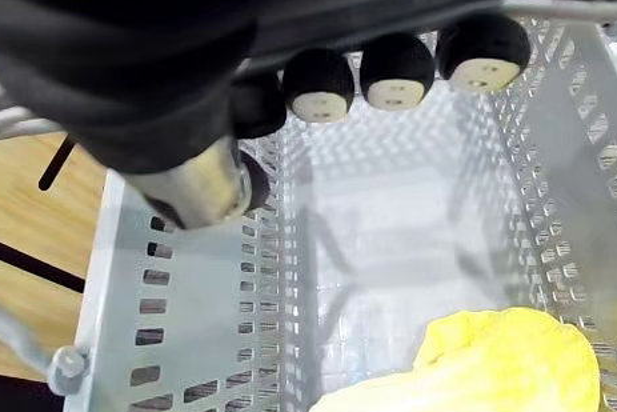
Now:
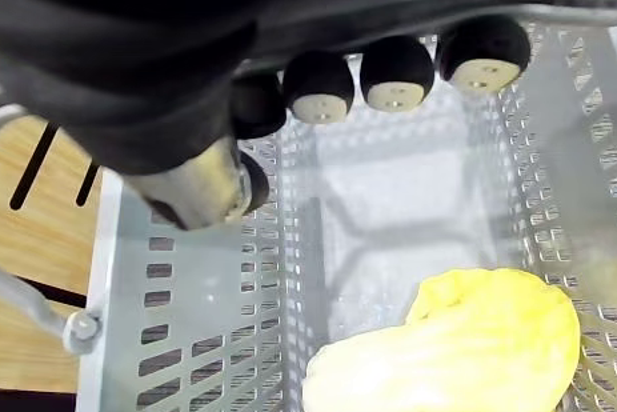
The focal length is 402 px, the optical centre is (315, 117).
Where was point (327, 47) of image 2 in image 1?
on the gripper
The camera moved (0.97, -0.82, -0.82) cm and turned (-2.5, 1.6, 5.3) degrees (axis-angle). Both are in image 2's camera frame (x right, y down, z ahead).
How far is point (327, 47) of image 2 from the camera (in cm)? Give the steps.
Same point in image 1: it moves with the camera, so can't triangulate
Depth by eye ≈ 9.2 cm
